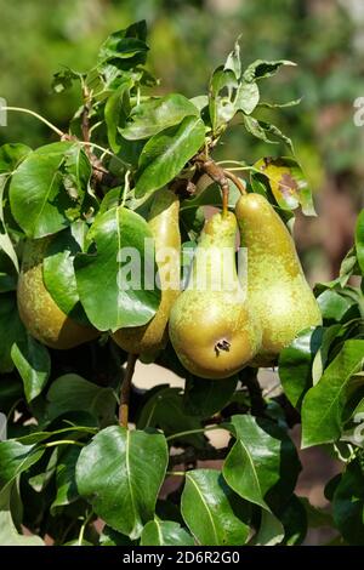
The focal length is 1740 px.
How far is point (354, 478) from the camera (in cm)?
113.6
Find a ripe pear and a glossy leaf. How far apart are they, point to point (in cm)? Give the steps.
Ripe pear: pixel (273, 278), depth ~ 112.8 cm
Glossy leaf: pixel (118, 272), depth ~ 109.3 cm
Offset across the image ~ 9.9 cm
Depth offset = 112.8 - 109.3 = 3.5 cm
Distance = sqrt(offset across the image**2 + depth offset**2) = sqrt(9.9**2 + 3.5**2) = 10.5 cm
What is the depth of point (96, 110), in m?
1.22
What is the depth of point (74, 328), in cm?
114.8
